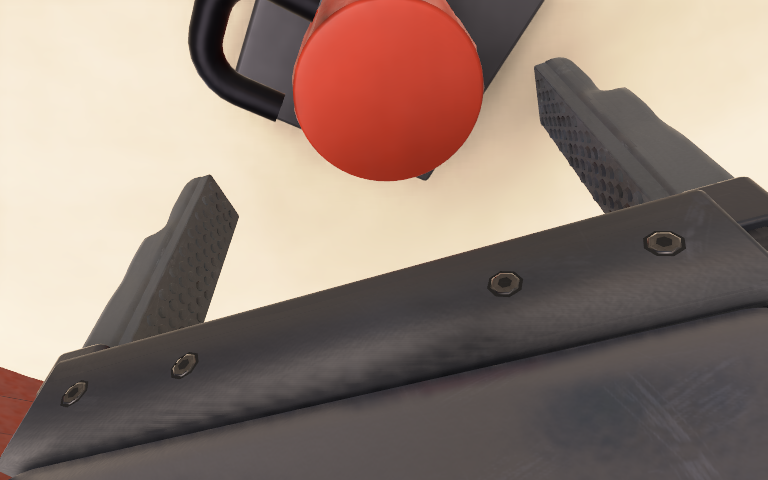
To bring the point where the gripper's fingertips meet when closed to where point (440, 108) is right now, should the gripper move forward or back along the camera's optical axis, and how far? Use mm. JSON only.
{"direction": "back", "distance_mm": 28}

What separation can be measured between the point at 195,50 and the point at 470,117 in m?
0.073

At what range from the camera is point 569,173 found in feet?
0.732

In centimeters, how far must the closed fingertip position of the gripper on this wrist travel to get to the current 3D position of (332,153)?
2.4

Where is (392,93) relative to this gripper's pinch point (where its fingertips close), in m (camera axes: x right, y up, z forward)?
(0.007, 0.008, -0.031)

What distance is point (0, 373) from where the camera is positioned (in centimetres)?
155.5

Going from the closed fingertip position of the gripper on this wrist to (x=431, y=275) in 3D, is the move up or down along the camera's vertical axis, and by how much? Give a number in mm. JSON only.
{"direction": "down", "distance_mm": 37}

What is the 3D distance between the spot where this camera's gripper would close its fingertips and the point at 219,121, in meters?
0.085

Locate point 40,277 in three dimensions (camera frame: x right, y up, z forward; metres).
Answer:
(-0.193, -0.021, 0.253)

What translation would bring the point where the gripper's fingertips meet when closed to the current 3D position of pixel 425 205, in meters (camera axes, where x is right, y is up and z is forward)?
(0.026, -0.013, 0.079)

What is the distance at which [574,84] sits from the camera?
0.394 ft

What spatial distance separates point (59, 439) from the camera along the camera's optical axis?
0.221 feet

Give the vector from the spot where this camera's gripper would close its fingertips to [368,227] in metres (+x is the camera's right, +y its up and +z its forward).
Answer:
(-0.004, -0.025, 0.087)

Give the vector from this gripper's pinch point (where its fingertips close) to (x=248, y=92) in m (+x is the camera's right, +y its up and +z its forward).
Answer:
(-0.030, 0.007, -0.037)

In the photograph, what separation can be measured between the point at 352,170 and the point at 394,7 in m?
0.046

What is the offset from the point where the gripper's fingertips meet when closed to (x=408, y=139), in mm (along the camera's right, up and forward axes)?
(11, -2, -22)

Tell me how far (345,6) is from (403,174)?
4.9cm

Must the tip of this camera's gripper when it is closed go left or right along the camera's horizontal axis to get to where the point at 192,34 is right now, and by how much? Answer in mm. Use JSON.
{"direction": "left", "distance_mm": 41}

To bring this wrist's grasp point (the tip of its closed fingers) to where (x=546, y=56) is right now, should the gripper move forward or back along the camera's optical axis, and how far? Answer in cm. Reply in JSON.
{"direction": "forward", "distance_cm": 3.3}

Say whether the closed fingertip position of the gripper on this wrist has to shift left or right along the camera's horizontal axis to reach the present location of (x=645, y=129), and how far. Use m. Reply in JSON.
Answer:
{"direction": "right", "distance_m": 0.060}
